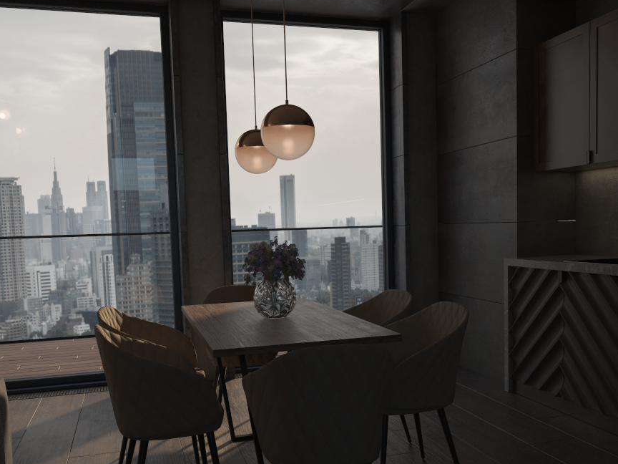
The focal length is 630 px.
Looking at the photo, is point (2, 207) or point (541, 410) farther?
point (2, 207)

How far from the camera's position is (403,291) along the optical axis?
3593 millimetres

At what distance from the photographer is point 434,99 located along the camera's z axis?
5594 millimetres

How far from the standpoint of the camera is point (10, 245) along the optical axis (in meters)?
4.91

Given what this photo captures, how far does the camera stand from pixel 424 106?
5.57 meters

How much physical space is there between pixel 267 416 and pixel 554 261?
256 centimetres

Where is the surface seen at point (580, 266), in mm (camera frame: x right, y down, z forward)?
(1589, 199, 3670)

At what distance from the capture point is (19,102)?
16.2ft

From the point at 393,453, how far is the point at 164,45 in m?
3.65

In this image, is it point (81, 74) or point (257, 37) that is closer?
point (81, 74)

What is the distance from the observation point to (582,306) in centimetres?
370

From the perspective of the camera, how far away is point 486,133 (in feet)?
15.8

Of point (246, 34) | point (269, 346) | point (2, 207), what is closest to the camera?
point (269, 346)

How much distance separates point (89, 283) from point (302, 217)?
1844mm

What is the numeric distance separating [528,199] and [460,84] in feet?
4.06

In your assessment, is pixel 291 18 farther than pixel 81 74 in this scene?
Yes

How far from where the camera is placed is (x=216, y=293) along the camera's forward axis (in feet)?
13.8

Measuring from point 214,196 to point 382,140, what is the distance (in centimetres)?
166

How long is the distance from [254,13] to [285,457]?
13.8 ft

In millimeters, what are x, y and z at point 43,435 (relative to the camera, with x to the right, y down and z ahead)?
(-1610, 1236, 3783)

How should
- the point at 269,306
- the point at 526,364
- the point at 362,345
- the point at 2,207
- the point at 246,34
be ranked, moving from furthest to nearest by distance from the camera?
1. the point at 246,34
2. the point at 2,207
3. the point at 526,364
4. the point at 269,306
5. the point at 362,345

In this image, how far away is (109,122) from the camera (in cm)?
511

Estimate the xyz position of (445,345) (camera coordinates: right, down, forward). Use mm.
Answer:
(596, 493, 2714)
